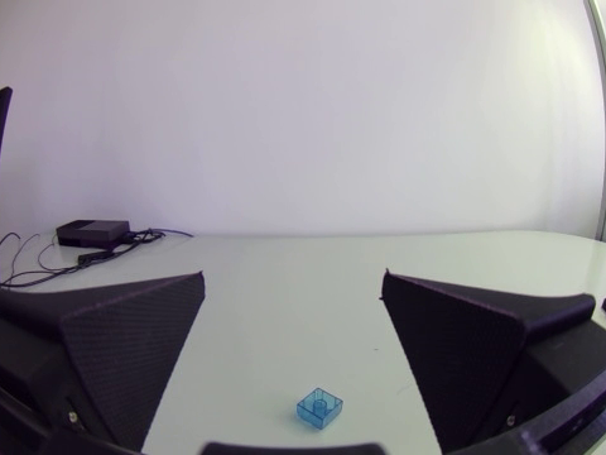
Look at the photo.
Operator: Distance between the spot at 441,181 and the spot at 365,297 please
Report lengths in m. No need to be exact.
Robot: 0.49 meters or so.
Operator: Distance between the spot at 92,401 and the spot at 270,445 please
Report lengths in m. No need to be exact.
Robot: 0.23 meters or so.
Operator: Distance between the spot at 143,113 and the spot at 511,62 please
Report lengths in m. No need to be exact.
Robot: 1.21 meters or so.
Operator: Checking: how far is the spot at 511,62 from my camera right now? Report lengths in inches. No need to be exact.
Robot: 26 inches from the camera.
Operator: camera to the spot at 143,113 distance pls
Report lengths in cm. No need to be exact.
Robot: Depth: 70 centimeters.
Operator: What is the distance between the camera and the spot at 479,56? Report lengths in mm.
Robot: Somewhere near 657 millimeters.
